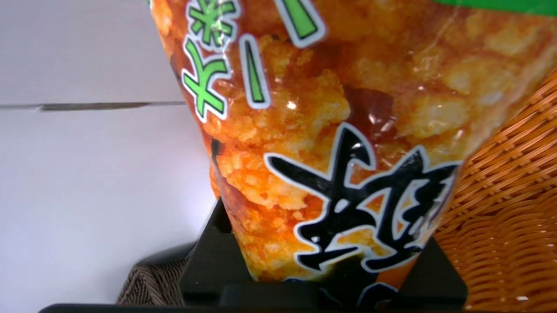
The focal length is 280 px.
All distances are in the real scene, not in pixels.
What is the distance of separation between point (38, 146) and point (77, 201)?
2.75 inches

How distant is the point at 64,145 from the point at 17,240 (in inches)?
5.18

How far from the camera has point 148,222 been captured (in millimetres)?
328

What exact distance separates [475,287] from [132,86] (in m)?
0.249

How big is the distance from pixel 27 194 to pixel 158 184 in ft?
0.325

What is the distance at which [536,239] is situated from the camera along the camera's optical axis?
144 millimetres

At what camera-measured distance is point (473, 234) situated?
17.9cm

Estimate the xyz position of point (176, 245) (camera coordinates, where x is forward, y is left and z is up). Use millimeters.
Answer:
(425, 157, -132)

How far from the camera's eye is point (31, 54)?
16.8cm

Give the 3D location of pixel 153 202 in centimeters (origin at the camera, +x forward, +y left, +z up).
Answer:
(29.9, 13.5, -4.7)

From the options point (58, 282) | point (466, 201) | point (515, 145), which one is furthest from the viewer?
point (58, 282)

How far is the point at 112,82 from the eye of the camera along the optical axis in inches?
7.73

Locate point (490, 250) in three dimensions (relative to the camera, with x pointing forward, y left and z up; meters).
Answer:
(0.160, -0.119, -0.052)

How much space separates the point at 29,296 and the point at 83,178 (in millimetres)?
238

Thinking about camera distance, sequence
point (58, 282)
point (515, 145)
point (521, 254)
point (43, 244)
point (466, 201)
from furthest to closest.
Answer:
point (58, 282) > point (43, 244) > point (466, 201) > point (515, 145) > point (521, 254)

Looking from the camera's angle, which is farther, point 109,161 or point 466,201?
point 109,161

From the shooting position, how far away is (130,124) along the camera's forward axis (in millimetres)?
221

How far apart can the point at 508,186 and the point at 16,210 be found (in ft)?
1.212

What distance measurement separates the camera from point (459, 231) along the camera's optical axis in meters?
0.191

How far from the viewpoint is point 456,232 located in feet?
0.633

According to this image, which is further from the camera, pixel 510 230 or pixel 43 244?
pixel 43 244

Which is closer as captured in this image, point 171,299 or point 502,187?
point 502,187

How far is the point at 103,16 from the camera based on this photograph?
0.169m
